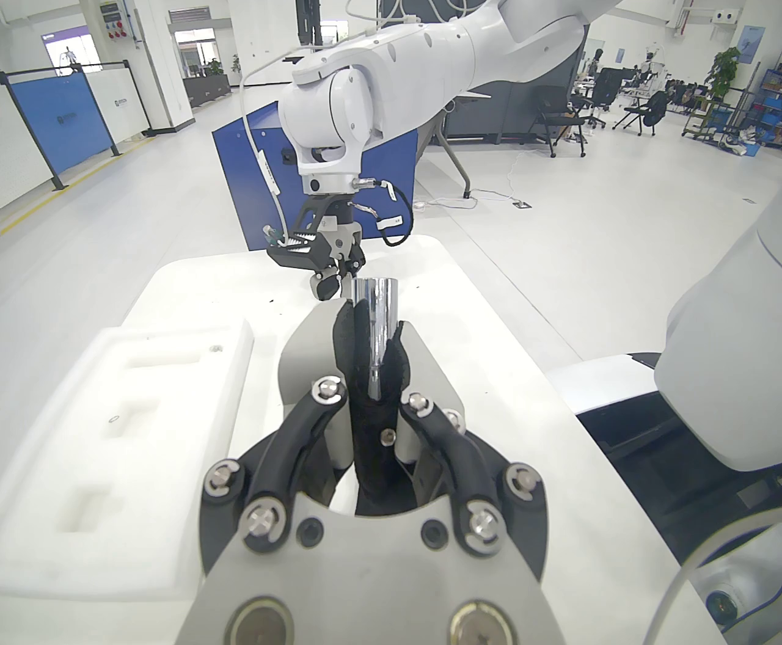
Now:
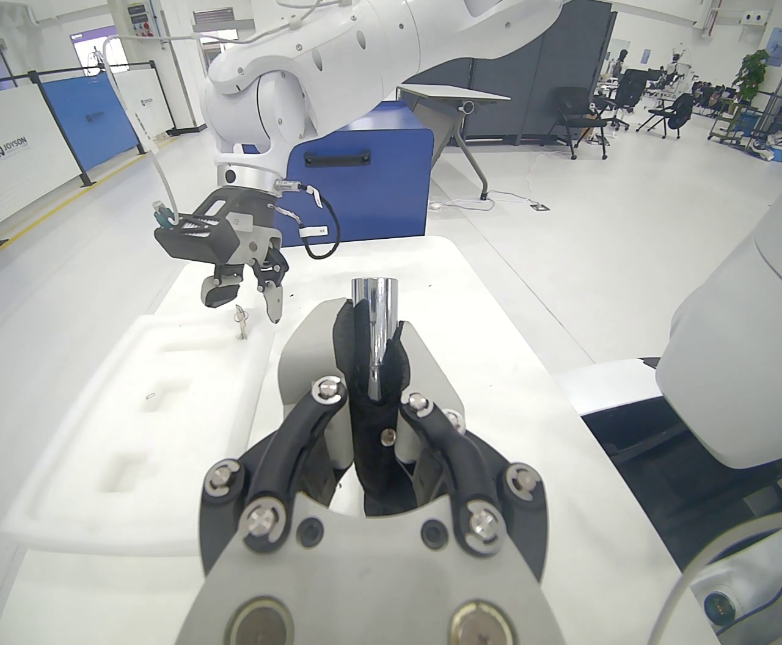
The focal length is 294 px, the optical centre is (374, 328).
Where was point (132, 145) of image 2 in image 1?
[106, 146]
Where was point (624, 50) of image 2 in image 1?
[599, 49]
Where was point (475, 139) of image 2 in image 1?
[457, 138]
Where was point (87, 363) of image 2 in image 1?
[60, 376]
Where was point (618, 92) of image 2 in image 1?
[595, 91]
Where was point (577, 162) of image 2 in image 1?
[557, 160]
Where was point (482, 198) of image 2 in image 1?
[465, 196]
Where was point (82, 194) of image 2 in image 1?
[54, 198]
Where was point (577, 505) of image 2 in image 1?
[584, 520]
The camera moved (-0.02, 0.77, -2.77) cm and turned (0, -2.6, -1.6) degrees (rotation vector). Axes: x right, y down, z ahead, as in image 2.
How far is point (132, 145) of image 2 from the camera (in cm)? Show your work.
In image 1: (106, 146)
Lens distortion: too large to triangulate
Depth by eye ≈ 395.5 cm
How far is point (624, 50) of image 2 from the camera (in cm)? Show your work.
In image 1: (599, 49)
Lens distortion: too large to triangulate
Depth by eye ≈ 431.4 cm
